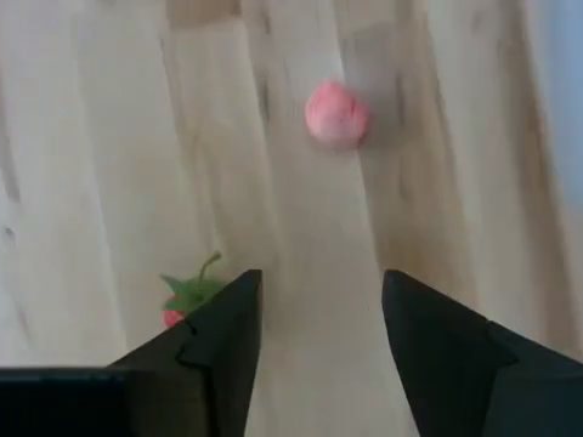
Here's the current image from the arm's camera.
Taking depth into account, the small strawberry located at (185, 301) and point (143, 71) are 12.1 cm apart.
Taking depth into account, point (284, 182) and point (535, 83) are 13.0 cm apart.
As the crow flies, point (367, 94) to point (55, 355) is 21.2 cm.
The depth of the small strawberry located at (185, 301) is 20.0 cm.
The z-distance from the camera to point (254, 244) is 19.9 cm.
Point (535, 83) sits 18.7 cm from the camera.
Along the camera's viewing axis, point (147, 88) is 20.4 cm out.
Along the camera's viewing axis, point (143, 71) is 20.4 cm out.
